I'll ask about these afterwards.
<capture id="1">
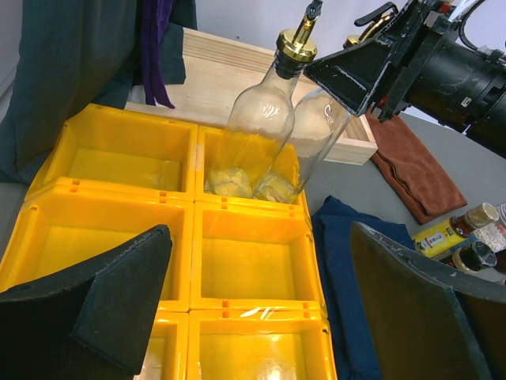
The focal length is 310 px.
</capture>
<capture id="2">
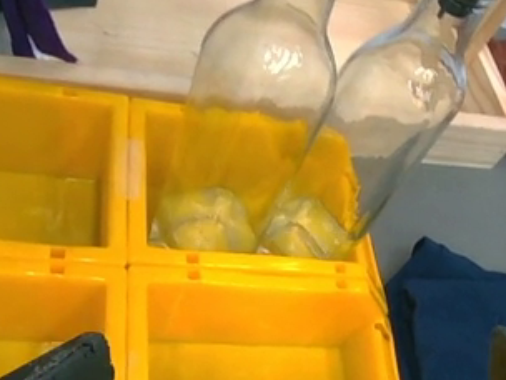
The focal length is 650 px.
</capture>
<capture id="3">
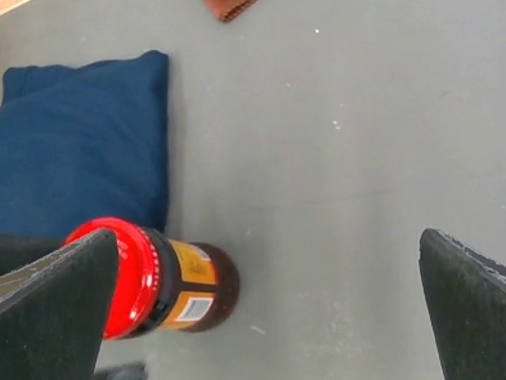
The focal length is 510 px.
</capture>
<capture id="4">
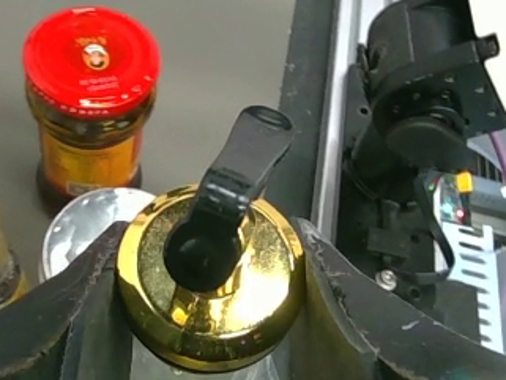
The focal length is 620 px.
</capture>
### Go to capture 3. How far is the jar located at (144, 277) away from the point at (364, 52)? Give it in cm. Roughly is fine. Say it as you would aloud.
twenty-five centimetres

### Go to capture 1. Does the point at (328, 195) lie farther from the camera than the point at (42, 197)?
yes

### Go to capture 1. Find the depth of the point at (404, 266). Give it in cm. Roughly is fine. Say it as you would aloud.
nine centimetres

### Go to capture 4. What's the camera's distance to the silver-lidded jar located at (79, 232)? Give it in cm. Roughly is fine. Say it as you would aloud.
twenty-three centimetres

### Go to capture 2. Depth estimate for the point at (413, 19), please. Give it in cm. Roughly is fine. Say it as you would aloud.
thirty-one centimetres

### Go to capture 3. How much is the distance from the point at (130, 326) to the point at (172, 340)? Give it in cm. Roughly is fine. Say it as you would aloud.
fourteen centimetres

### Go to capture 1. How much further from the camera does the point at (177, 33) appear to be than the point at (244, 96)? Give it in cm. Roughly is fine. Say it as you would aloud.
twenty-six centimetres

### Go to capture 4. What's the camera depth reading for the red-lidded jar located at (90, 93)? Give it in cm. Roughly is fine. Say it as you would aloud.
twenty-eight centimetres

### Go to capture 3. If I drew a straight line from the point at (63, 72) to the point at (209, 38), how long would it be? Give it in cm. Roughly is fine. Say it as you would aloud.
fourteen centimetres

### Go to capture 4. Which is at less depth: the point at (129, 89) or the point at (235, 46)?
the point at (129, 89)

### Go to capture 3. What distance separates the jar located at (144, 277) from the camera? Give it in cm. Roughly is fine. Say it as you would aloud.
twenty-seven centimetres

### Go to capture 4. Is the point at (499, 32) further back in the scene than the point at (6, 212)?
no

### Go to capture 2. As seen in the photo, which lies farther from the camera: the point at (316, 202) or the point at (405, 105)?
the point at (316, 202)

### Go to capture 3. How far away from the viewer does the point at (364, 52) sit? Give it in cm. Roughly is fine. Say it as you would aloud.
forty centimetres

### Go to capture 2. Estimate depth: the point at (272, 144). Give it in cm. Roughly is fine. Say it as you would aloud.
thirty-two centimetres

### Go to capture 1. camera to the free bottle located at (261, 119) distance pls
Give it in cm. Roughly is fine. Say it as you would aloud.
thirty centimetres

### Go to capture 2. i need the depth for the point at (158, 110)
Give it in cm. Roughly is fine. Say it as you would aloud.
forty-two centimetres

